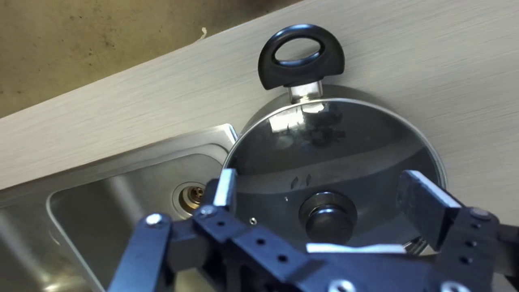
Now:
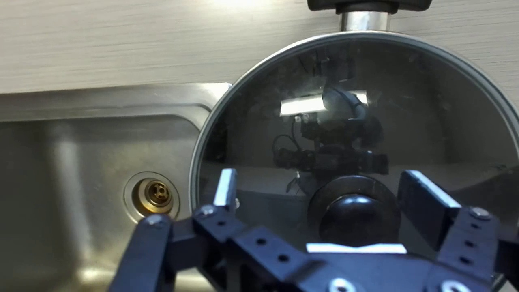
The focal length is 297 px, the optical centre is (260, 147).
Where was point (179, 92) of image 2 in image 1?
[193, 138]
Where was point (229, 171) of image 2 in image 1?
on the gripper
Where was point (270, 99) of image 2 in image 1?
[257, 155]
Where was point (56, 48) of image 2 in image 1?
[95, 129]
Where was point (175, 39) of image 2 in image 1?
[178, 102]
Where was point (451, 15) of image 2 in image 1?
[378, 34]
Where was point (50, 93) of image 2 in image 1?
[102, 160]
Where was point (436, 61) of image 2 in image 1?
[357, 107]
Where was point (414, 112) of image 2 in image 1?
[353, 140]
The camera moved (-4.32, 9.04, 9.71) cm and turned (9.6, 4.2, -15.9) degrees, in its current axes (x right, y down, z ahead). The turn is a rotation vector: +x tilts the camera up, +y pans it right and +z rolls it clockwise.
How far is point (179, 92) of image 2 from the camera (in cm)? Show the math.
Same point in image 1: (193, 138)
Lens distortion: small
Without the rotation = (193, 138) rotated by (-9.6, -4.2, 15.9) degrees = (168, 166)
Disparity in y = 166 − 92 = 74 px
Pixels from centre = 166 − 147 = 19 px
Depth = (focal length × move down − pixels from centre × move ahead) ÷ disparity = (297 × 9.04 − 19 × 9.71) ÷ 74 = (2684.88 − 184.49) ÷ 74 = 2500.39 ÷ 74 = 33.8 cm
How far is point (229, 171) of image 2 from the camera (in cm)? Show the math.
Same point in image 1: it moves with the camera, so can't triangulate
Estimated depth ≈ 15.1 cm
